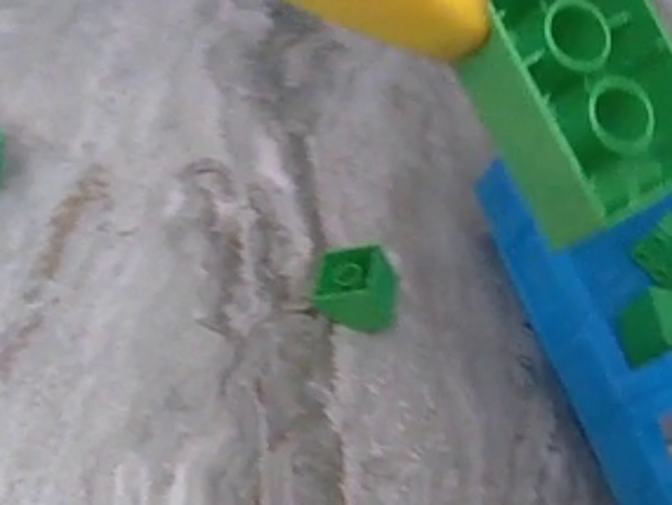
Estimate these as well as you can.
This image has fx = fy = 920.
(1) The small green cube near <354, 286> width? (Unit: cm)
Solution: 4.0 centimetres
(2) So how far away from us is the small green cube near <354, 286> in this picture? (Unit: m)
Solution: 0.443 metres
